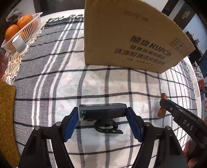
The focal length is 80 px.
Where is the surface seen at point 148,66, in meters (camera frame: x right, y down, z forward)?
(0.114, -0.052, 0.169)

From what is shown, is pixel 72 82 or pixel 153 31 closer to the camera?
pixel 153 31

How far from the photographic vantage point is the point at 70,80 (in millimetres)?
152

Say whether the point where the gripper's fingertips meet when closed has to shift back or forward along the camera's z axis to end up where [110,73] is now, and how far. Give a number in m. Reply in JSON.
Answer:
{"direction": "forward", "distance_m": 0.040}

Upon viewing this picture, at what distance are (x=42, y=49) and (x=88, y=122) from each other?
0.772 feet

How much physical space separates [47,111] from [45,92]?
4.0cm

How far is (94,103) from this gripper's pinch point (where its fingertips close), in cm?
2.3

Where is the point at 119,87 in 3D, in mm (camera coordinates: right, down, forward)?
(36, 0, 164)

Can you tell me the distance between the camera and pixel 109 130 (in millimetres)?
122

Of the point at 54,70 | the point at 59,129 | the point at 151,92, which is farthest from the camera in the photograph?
the point at 151,92

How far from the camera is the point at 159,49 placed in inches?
4.14

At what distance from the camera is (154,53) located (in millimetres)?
118

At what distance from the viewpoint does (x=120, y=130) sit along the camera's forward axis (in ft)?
0.42

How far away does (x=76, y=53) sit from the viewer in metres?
0.17

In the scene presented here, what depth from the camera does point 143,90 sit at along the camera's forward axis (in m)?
0.17

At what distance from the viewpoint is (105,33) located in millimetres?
89

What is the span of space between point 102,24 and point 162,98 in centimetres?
18.4

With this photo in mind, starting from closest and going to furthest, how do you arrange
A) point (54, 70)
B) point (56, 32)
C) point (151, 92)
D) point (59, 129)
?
point (59, 129) < point (54, 70) < point (151, 92) < point (56, 32)

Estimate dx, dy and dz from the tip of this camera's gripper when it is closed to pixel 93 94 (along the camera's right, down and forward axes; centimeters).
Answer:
(-1.8, -2.3, 2.1)

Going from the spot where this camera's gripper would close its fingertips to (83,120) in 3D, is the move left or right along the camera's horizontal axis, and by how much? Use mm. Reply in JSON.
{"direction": "left", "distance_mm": 27}

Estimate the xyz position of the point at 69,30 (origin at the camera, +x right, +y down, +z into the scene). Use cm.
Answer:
(-11.5, -19.5, 20.2)

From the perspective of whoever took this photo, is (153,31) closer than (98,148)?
Yes

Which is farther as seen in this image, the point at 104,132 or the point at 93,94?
the point at 93,94

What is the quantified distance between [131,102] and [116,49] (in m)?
0.11

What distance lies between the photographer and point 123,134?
0.13m

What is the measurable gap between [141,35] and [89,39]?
7.6cm

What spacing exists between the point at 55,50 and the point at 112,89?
0.18 meters
